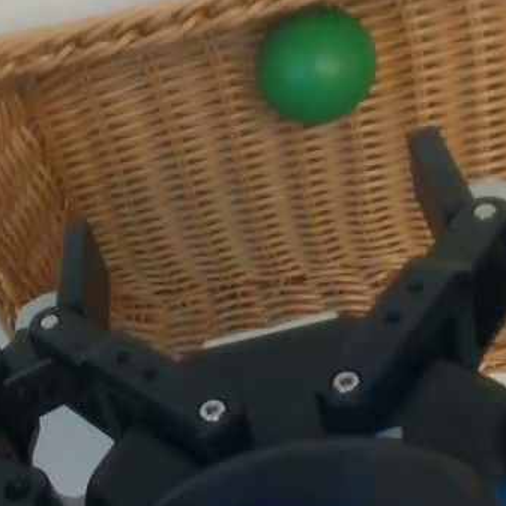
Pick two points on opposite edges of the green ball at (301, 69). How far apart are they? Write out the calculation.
True size ≈ 4.3 cm
Endpoints: (259, 84), (373, 46)
Size in the image = sqrt((373 - 259)^2 + (84 - 46)^2) = 120 px
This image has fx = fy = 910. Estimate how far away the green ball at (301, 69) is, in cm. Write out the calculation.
Depth = focal length * true size / size in the image = 910 * 4.3 / 120 = 32.6 cm
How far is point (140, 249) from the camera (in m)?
0.438
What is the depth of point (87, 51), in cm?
32.7
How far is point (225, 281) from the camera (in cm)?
44.6
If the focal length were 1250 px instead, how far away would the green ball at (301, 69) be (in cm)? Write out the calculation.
Depth = focal length * true size / size in the image = 1250 * 4.3 / 120 = 44.8 cm
